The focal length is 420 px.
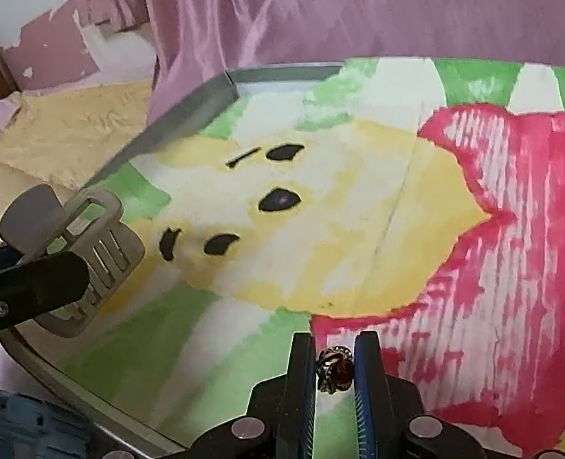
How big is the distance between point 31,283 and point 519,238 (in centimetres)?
19.7

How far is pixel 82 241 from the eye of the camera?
165 mm

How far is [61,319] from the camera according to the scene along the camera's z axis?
0.508ft

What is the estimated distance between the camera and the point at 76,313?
15.8 cm

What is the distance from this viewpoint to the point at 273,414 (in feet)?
0.262

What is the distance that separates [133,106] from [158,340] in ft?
4.078

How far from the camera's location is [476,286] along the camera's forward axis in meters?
0.156

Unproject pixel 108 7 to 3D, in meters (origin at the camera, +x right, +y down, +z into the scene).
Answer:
(-0.619, -0.760, 1.226)

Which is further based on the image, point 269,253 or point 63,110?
point 63,110

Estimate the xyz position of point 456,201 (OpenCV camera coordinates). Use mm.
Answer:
(85, -14, 195)

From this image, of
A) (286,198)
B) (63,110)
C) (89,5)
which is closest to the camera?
(286,198)

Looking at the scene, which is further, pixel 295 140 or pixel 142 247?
pixel 295 140

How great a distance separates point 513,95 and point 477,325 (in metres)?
0.154

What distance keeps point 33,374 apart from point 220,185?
15.3cm

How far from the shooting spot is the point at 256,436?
71 millimetres

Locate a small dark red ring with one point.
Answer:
(333, 369)

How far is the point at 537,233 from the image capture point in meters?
0.168

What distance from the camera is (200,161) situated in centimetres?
27.5
